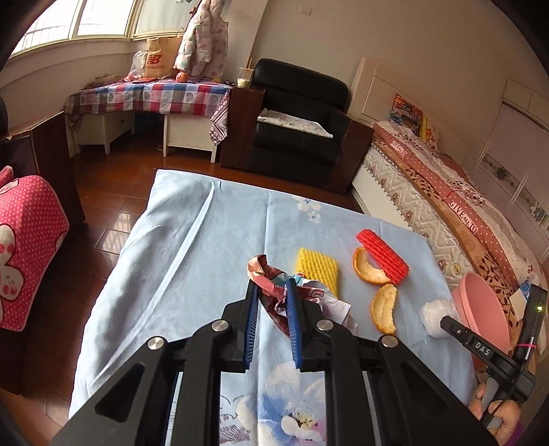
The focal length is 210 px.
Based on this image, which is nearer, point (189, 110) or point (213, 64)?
point (189, 110)

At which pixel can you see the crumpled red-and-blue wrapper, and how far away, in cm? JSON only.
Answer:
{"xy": [275, 292], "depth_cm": 11.2}

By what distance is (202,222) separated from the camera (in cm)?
26.7

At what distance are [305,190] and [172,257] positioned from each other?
4.134 feet

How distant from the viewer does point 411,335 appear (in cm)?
21.8

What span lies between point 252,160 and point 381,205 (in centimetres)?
83.7

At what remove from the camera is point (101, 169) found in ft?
3.385

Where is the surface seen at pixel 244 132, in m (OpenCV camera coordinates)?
(-0.170, -0.600, 1.160)

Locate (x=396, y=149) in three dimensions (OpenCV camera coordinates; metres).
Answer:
(0.745, -0.507, 1.052)

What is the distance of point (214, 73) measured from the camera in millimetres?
1274

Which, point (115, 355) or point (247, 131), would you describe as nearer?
point (115, 355)

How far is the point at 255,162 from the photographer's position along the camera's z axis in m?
1.301

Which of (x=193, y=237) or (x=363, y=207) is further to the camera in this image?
(x=363, y=207)

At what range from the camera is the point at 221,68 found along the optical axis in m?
1.249

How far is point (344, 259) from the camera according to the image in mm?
290

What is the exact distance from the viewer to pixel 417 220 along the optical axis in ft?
2.700

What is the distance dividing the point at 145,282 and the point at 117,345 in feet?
0.244

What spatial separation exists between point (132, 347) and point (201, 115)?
1.298 metres
